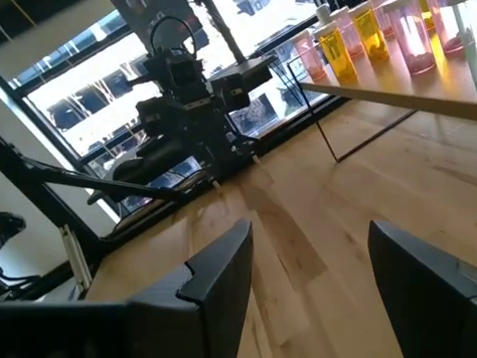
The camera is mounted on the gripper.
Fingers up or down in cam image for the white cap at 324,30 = Up.
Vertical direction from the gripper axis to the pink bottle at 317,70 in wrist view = Up.
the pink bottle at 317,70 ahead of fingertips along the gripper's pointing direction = 38.3 centimeters.
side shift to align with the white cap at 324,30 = 3.0 centimeters right.
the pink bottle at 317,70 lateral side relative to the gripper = Right.
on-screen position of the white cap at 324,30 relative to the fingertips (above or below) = Above.
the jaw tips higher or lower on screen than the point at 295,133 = Lower.
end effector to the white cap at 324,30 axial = 27.5 centimeters.
